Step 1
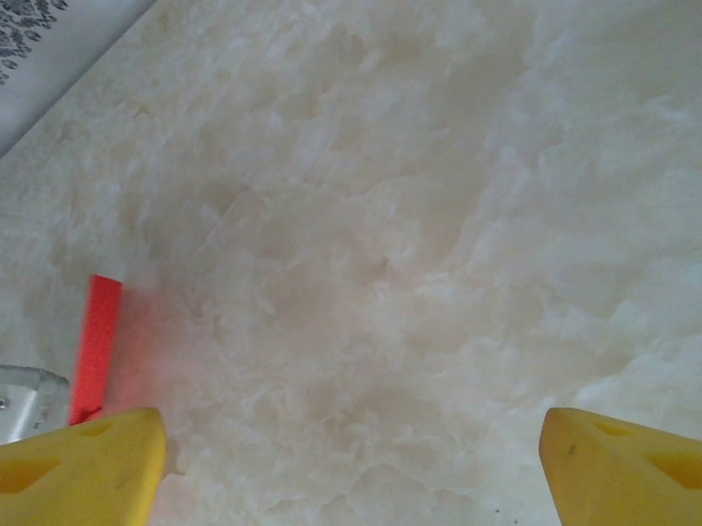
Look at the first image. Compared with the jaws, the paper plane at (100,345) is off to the left.
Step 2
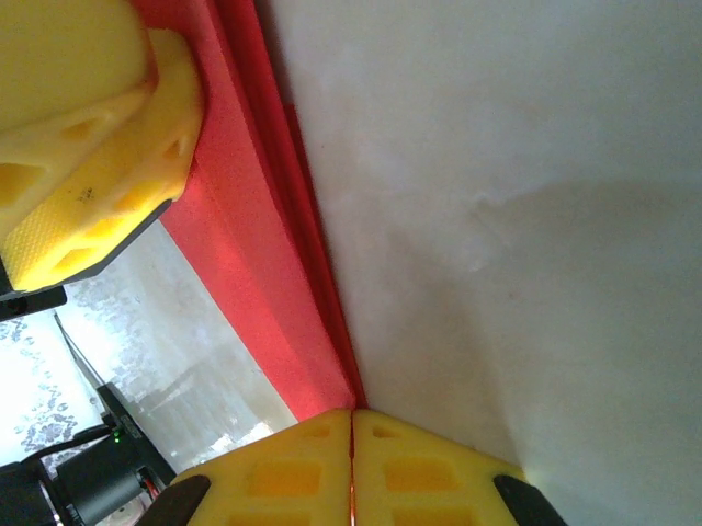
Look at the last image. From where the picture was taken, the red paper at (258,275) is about 0.10 metres away.
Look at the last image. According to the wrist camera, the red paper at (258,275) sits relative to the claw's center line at 0.03 metres up.
